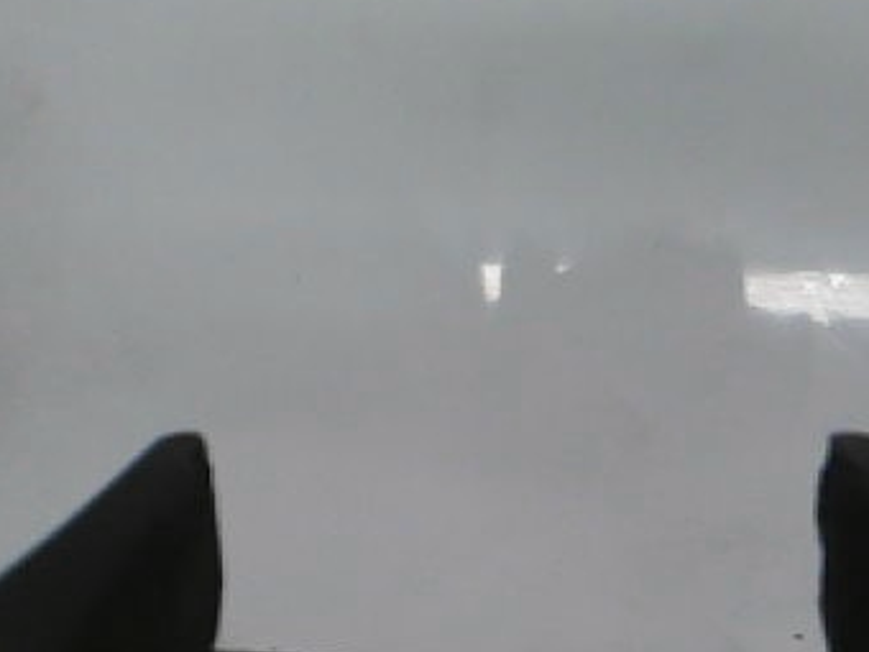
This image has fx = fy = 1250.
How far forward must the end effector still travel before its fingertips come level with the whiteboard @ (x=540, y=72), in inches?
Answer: 7.6 inches.
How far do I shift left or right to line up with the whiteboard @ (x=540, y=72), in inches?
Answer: 0.2 inches to the right.
